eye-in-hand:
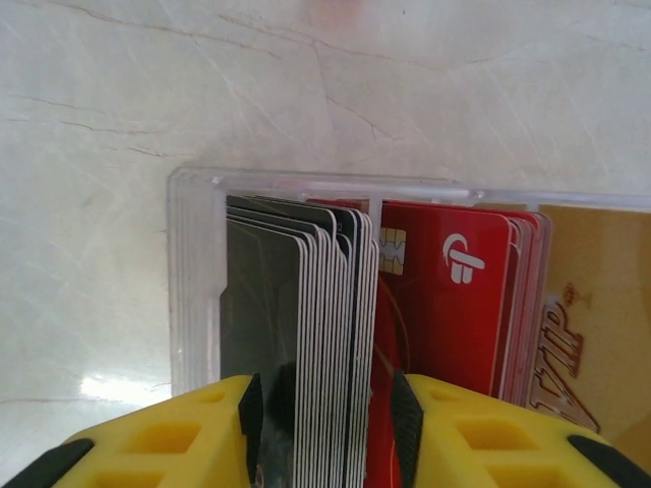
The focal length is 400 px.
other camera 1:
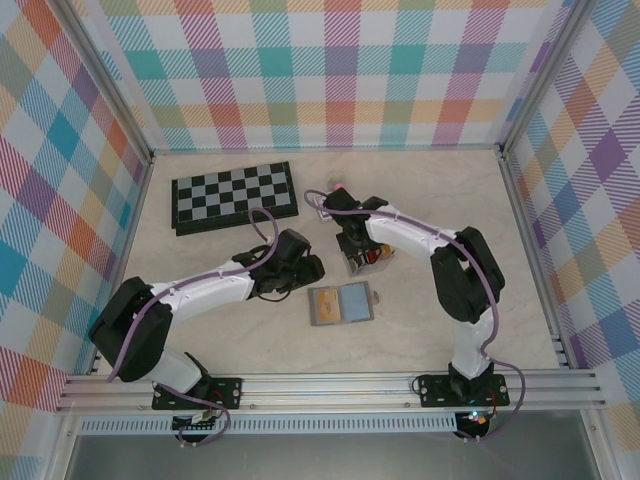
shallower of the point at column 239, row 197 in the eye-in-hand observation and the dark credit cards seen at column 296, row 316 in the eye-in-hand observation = dark credit cards seen at column 296, row 316 in the eye-in-hand observation
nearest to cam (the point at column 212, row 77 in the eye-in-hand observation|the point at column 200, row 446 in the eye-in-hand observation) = point at column 200, row 446 in the eye-in-hand observation
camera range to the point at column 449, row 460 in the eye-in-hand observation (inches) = 2
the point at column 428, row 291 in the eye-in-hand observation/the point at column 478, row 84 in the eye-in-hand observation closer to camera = point at column 428, row 291 in the eye-in-hand observation
